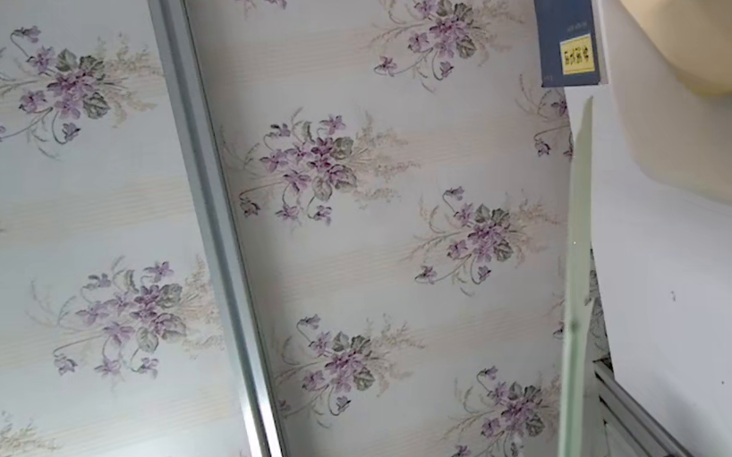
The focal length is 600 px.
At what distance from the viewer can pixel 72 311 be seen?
0.744 metres

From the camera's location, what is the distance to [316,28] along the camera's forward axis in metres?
0.702

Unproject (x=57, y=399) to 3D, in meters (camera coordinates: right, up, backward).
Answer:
(-0.297, -0.161, -0.754)

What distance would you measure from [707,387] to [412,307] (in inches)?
14.83

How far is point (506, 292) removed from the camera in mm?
721

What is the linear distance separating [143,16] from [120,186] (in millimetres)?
167

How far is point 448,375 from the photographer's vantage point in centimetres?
73.4

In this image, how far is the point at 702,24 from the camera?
242mm

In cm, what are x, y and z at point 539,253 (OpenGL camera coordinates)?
(21.2, -2.9, -71.4)

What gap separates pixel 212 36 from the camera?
70.8 cm

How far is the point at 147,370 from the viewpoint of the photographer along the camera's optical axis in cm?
74.8

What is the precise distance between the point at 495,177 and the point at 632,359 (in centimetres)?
25.5

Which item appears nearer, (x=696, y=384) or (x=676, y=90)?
(x=676, y=90)

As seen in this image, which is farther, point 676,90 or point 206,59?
point 206,59

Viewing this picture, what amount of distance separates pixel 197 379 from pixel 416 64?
15.86 inches

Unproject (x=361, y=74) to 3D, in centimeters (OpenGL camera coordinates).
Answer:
(0.1, 16.4, -70.4)

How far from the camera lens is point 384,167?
0.712m

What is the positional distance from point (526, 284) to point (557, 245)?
58mm

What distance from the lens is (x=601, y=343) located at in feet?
2.260

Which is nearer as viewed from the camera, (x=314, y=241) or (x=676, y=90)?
(x=676, y=90)

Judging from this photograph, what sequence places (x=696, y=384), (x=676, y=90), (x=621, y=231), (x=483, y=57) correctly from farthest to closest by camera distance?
(x=483, y=57)
(x=621, y=231)
(x=696, y=384)
(x=676, y=90)

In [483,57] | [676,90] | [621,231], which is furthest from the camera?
[483,57]

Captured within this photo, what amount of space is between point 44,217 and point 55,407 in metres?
0.184
